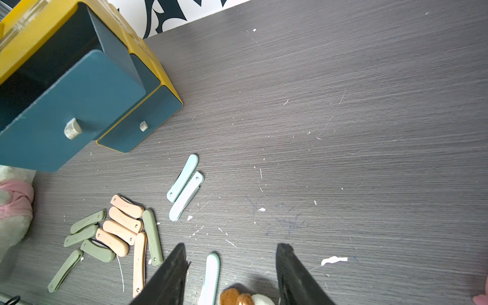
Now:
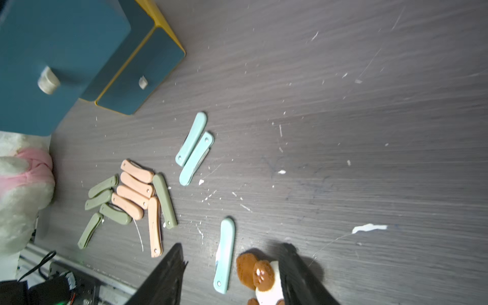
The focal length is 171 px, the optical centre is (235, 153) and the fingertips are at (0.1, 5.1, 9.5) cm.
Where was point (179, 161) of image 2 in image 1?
[170, 197]
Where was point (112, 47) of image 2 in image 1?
[128, 105]
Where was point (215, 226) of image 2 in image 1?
[201, 261]
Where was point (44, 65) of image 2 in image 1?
[71, 117]
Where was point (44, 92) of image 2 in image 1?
[67, 138]
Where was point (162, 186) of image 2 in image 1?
[151, 221]
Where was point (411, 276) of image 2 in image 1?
[369, 303]
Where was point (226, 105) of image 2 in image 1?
[215, 149]
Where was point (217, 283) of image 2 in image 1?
out of view
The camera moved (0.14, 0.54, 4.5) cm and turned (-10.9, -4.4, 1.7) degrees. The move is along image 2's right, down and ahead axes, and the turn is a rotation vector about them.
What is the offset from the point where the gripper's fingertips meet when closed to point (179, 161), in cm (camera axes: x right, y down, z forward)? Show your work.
Match in image 1: (170, 197)
Lens distortion: small
Corrected for the turn = (170, 197) rotated by (10.9, 4.4, -1.7) degrees = (187, 164)
Disparity in x = 187 - 179 = 8 px, too small to triangulate
Depth: about 31.3 cm
Right of the camera: about -10.4 cm
Down from the camera: about 1.2 cm
From the fingertips = (right, down, depth) - fingertips = (-10.4, 1.2, 31.3) - (0.1, 5.1, 9.5) = (-10.5, -3.9, 21.8) cm
If I closed now, would that point be between the fingertips? no
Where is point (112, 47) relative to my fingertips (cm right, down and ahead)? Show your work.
Match in image 1: (128, 105)
Lens distortion: small, but non-square pixels can throw off triangulation
Depth: about 18.2 cm
Right of the camera: about -13.2 cm
Down from the camera: about -10.6 cm
From the fingertips = (right, down, depth) - fingertips = (-13.2, -10.6, 18.2) - (0.1, 5.1, 9.5) = (-13.3, -15.7, 8.7) cm
If I closed now, would that point be between the fingertips? no
